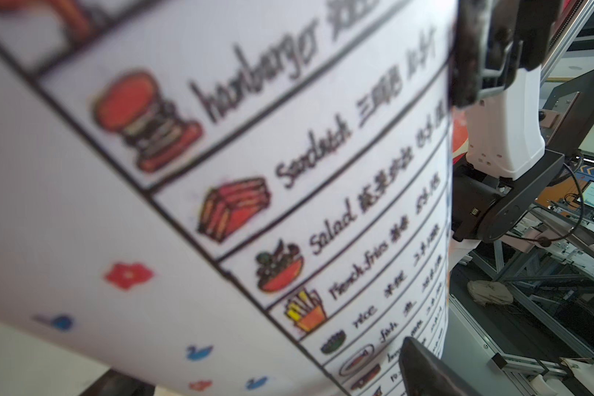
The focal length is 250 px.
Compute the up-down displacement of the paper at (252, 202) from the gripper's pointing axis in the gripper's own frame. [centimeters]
7 cm up in the wrist view.
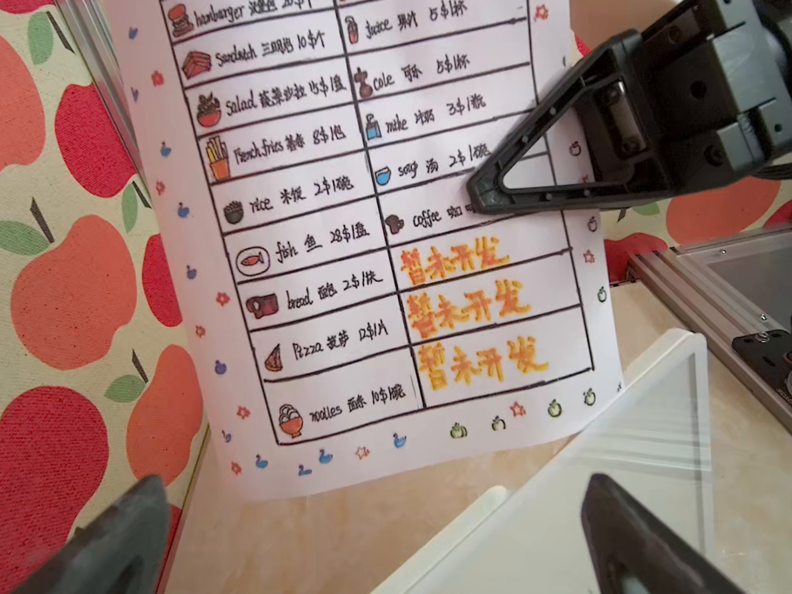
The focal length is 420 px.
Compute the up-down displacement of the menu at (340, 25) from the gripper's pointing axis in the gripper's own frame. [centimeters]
9 cm up in the wrist view.
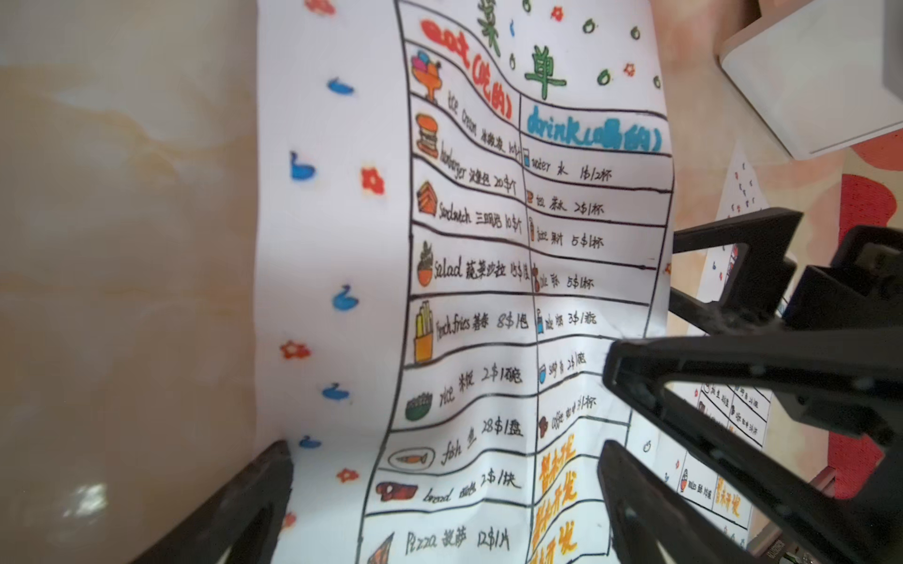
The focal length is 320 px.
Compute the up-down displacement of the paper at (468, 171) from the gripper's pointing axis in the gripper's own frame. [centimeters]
7 cm up in the wrist view.
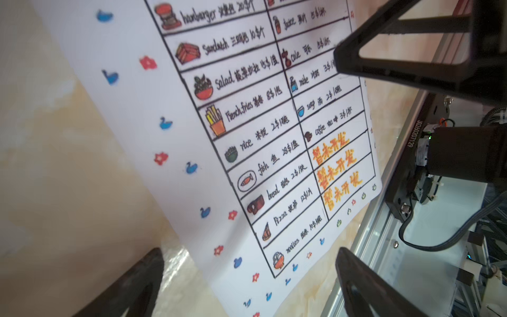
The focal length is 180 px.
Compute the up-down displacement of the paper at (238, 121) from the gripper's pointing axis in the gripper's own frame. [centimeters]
5 cm up in the wrist view.
